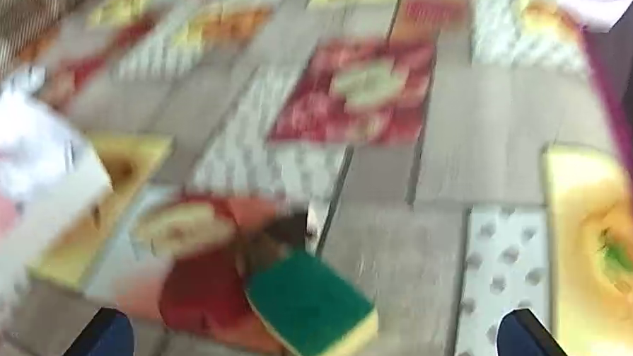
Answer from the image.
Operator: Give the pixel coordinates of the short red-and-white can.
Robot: Not found.
